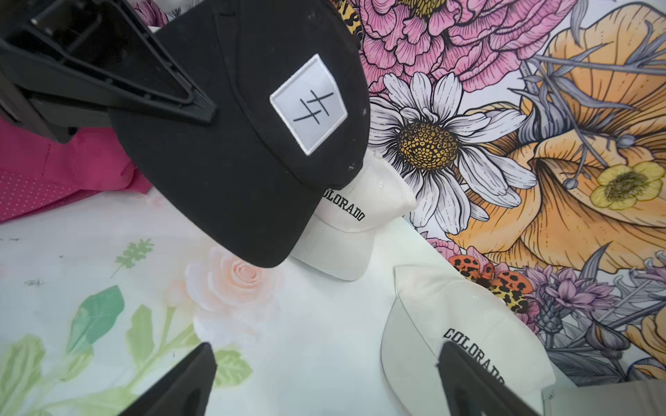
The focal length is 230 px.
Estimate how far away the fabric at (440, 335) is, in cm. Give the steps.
True size: about 18.4 cm
Edges: (381, 349), (515, 318)
Apparent size = sqrt((515 - 381)^2 + (349 - 318)^2) = 138 px
Distance from the camera = focal length * true size / apparent size = 230 * 18.4 / 138 = 30.7 cm
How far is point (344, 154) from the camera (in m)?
0.21
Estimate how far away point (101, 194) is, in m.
0.26
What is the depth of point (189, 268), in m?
0.25
